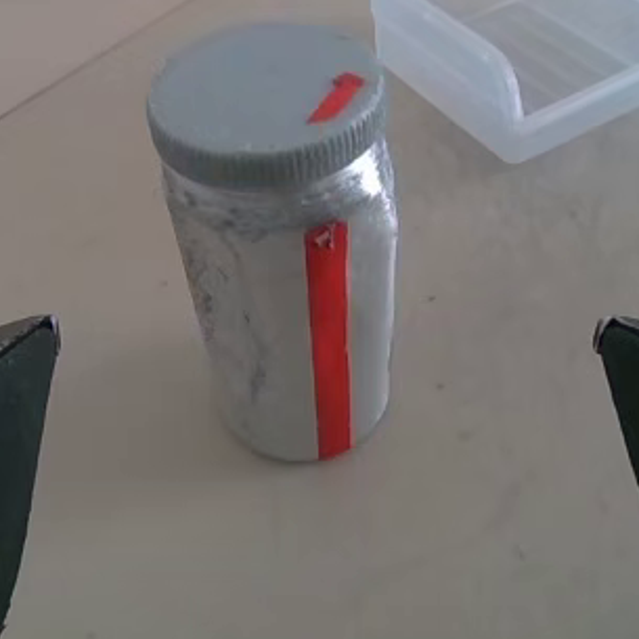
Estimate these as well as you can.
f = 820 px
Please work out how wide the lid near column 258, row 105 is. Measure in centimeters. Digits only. 4.8
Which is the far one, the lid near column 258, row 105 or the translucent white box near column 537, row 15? translucent white box
